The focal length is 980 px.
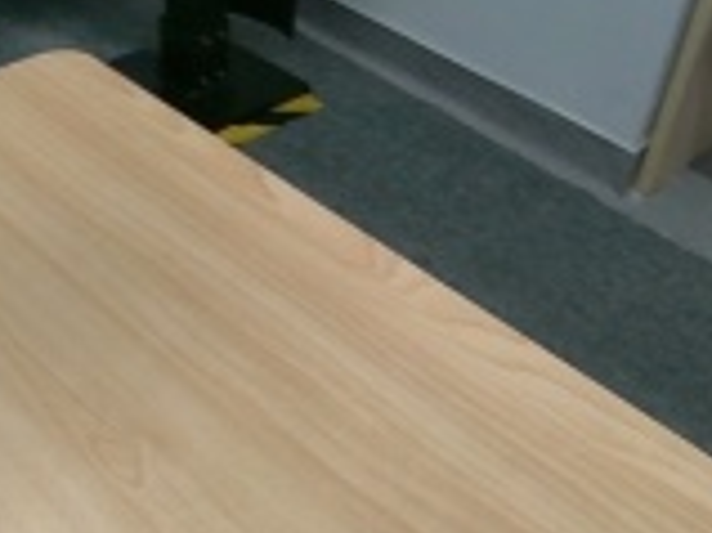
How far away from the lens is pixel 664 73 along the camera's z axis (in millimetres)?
1516

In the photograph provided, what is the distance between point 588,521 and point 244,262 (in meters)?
0.20

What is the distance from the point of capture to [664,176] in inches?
65.21

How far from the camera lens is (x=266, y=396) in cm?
41.9

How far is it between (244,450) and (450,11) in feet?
4.73

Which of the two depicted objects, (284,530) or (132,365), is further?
(132,365)

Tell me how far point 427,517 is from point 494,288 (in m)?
1.06

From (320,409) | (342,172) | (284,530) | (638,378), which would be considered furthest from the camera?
(342,172)

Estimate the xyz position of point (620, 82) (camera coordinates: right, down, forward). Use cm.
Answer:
(41.1, -28.9, 156.5)

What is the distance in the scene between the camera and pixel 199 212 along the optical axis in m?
0.51

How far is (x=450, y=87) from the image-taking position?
1.79m

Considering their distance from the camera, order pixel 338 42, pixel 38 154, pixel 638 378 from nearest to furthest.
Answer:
pixel 38 154
pixel 638 378
pixel 338 42

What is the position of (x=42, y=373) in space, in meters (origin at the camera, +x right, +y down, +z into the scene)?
(-0.137, 0.047, 0.414)

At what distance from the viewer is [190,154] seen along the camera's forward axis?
550 millimetres

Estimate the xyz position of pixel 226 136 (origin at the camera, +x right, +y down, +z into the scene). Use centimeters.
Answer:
(-22.5, -22.3, 166.0)

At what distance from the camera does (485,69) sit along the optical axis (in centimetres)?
173.3

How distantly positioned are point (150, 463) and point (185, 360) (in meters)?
0.06

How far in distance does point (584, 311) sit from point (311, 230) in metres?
0.96

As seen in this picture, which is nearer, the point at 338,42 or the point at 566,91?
the point at 566,91

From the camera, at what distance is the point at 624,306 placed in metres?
1.42

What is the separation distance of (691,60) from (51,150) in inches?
46.45

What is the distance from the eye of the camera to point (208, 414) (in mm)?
407

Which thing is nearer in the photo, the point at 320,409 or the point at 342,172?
the point at 320,409
